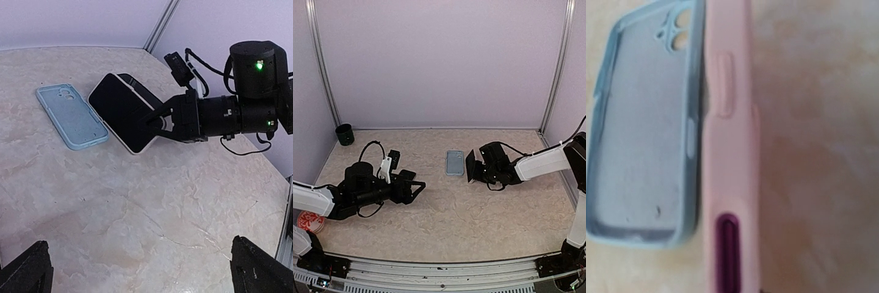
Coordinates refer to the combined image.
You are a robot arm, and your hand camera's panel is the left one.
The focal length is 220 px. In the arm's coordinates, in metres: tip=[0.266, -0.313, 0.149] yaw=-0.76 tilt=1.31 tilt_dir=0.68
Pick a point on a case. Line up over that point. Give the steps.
Case: pixel (71, 116)
Going straight down, the gripper lands at: (83, 290)
Offset right in the picture: about -0.061 m
Offset up in the picture: about 0.255 m
Picture right, in the arm's axes = (cos(yaw), sin(yaw)) = (cos(-0.76), sin(-0.76)) = (0.725, -0.689)
Picture up, in the arm's axes = (-sin(yaw), cos(yaw)) = (0.689, 0.725)
Move = offset right * picture right + offset up * picture up = -0.061 * (0.725, -0.689) + 0.255 * (0.689, 0.725) = (0.131, 0.227) m
New position = tip + move = (0.266, -0.313) + (0.131, 0.227) = (0.397, -0.086) m
Distance to move = sqrt(0.131^2 + 0.227^2) = 0.262 m
Lined up to begin with (within 0.02 m)? 0.262 >= 0.02, so no
